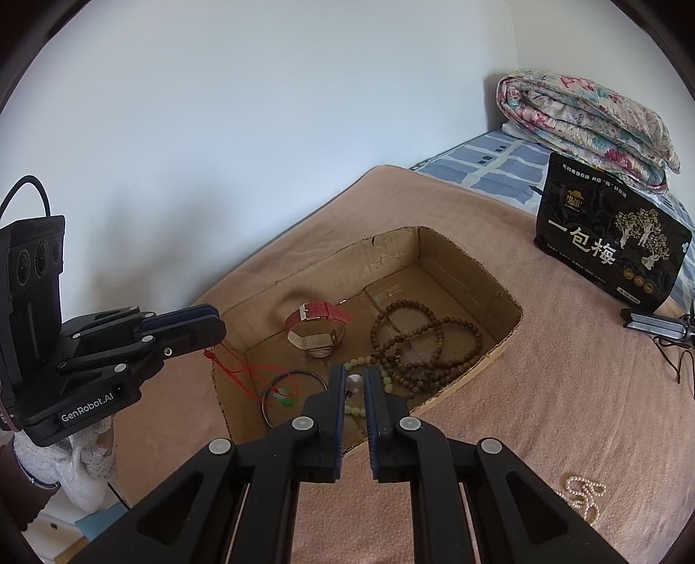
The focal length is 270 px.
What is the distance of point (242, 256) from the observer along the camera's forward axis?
1.376 feet

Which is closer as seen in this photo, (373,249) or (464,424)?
(464,424)

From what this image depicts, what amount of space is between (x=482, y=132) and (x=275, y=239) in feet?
2.853

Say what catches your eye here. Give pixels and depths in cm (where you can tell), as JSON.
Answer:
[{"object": "green pendant", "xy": [284, 397], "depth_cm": 24.7}, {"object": "cardboard box", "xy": [508, 300], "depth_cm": 20.7}, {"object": "red cord", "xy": [233, 373]}, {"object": "red watch", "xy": [319, 315], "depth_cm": 23.4}, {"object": "pearl necklace", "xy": [584, 493]}]

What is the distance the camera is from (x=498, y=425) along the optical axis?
0.633 feet

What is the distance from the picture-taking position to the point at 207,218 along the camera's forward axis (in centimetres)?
34.5

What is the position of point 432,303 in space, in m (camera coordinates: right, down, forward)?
(0.093, 0.003, 0.286)

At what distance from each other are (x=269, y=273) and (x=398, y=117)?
0.445m

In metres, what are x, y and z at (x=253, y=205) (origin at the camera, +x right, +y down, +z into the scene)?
(-0.153, -0.152, 0.389)

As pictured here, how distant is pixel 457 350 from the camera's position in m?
0.244

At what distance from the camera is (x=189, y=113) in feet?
0.784

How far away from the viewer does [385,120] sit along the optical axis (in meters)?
0.470

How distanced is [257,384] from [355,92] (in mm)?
502

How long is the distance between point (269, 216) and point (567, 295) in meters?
0.466

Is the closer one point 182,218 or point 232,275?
point 182,218

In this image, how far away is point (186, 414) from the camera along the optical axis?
25.3 cm

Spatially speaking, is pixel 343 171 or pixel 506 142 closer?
pixel 343 171

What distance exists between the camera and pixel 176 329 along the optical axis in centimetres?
12.6
